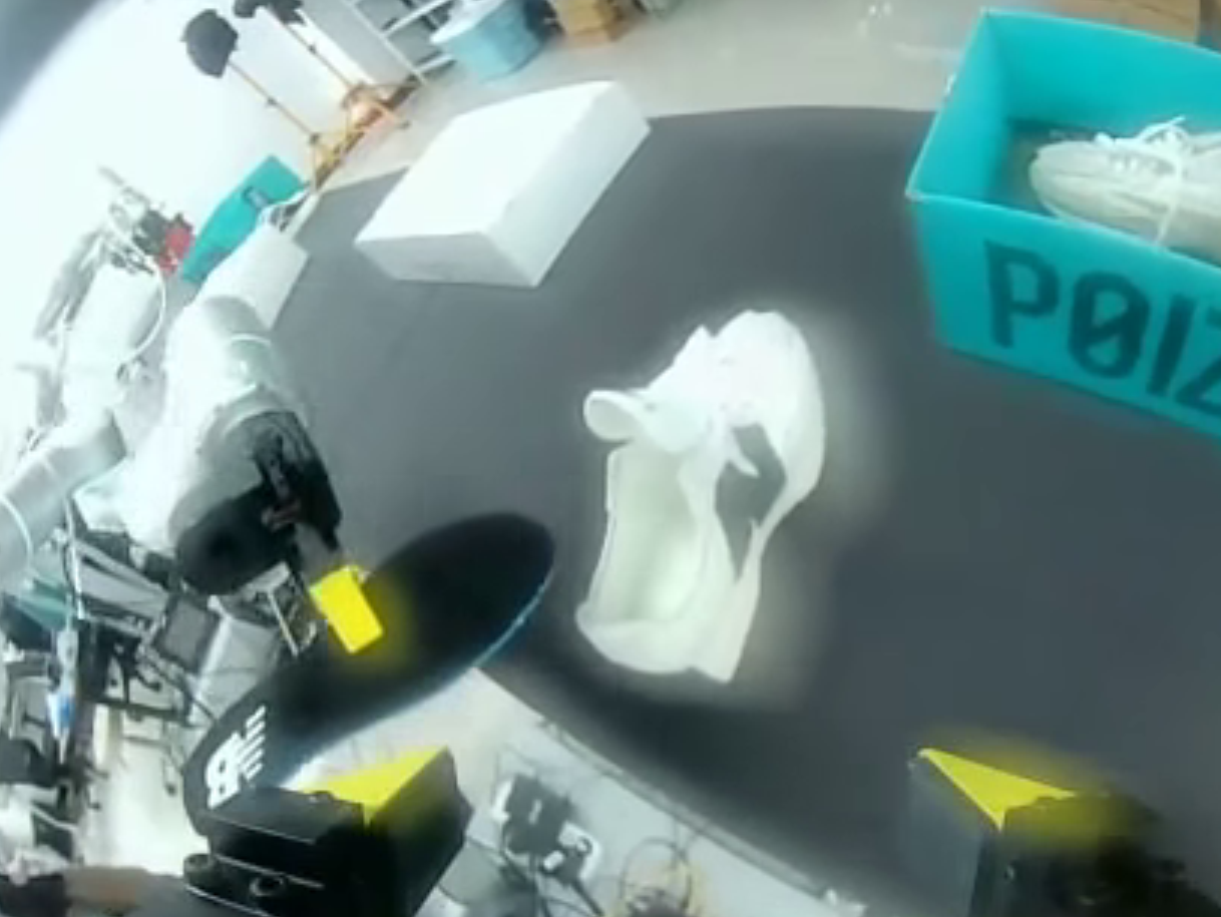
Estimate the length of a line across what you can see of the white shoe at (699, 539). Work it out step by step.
Real size ~ 23.5 cm
Edge pixels: (696, 668), (706, 331)
Size in the image = sqrt((706 - 696)**2 + (668 - 331)**2) = 337 px
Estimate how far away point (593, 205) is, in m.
0.712
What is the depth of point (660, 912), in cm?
100.5
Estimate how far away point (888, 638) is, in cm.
40.3
